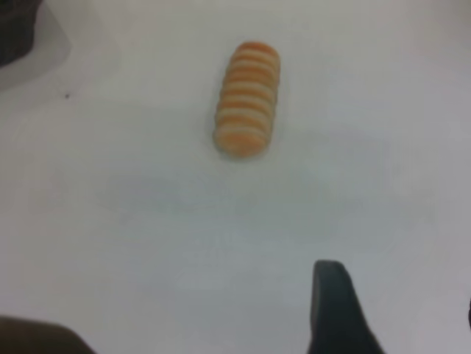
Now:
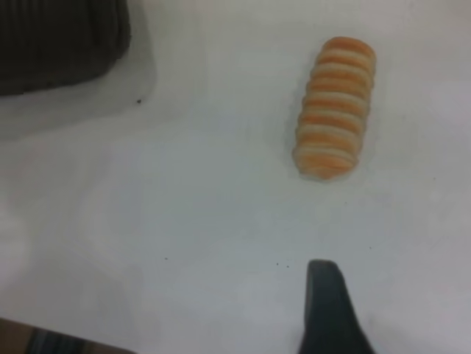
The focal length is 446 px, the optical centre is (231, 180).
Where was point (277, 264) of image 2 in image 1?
[202, 233]
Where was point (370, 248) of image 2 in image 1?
[284, 215]
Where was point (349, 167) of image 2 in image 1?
[262, 144]
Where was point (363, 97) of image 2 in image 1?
[272, 88]
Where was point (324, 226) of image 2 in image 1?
[243, 199]
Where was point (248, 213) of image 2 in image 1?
[174, 190]
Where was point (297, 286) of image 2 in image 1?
[221, 251]
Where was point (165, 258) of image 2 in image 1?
[94, 233]
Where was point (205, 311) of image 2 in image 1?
[134, 279]
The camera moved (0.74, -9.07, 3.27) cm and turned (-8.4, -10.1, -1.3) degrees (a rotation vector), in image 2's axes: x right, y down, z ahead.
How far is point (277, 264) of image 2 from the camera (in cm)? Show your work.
Match in image 1: (202, 233)
Lens distortion: small
Corrected for the turn = (202, 233) rotated by (8.4, 10.1, 1.3) degrees = (280, 168)
Parallax in y = 168 − 264 = -96 px
Pixels from centre = 168 − 180 = -12 px
Depth = (focal length × move down − pixels from centre × move ahead) / parallax = (446 × (-9.07) − (-12) × 3.27) / (-96) = (-4045.22 − (-39.24)) / (-96) = -4005.98 / (-96) = 41.7 cm
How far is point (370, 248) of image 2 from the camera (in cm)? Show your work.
Match in image 1: (284, 215)
Lens distortion: small
Corrected for the turn = (284, 215) rotated by (8.4, 10.1, 1.3) degrees = (366, 152)
Parallax in y = 152 − 248 = -96 px
Pixels from centre = 152 − 180 = -28 px
Depth = (focal length × move down − pixels from centre × move ahead) / parallax = (446 × (-9.07) − (-28) × 3.27) / (-96) = (-4045.22 − (-91.56)) / (-96) = -3953.66 / (-96) = 41.2 cm
